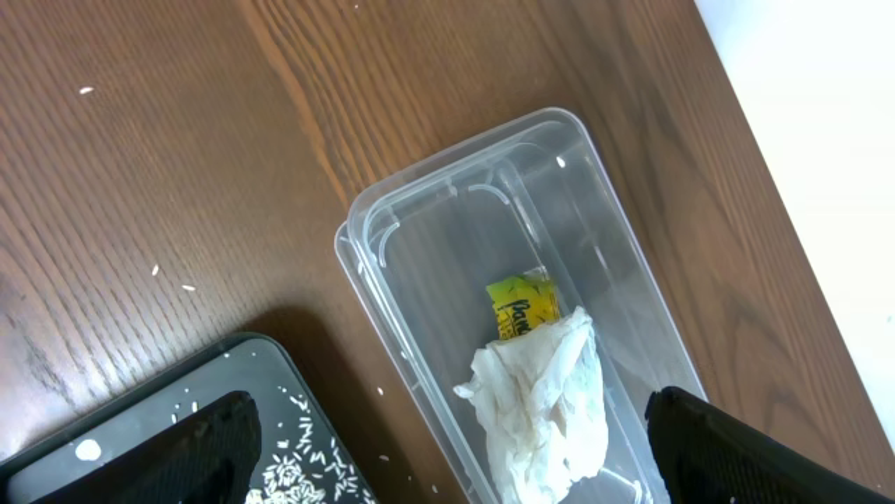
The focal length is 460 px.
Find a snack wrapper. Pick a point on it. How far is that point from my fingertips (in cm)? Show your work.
Where the fingertips would meet: pixel (445, 414), depth ~ 9.5 cm
Snack wrapper: pixel (522, 304), depth ~ 31.4 cm
Forward = object depth - fingertip depth = 31.4 - 9.5 = 21.9 cm
Right of the fingertips ~ 5.0 cm
Down from the fingertips ~ 0.1 cm
Total distance = sqrt(forward**2 + right**2 + down**2) = sqrt(21.9**2 + 5.0**2 + 0.1**2) = 22.5 cm
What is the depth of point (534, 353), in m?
0.296
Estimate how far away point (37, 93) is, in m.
0.261
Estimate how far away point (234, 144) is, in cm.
28.9
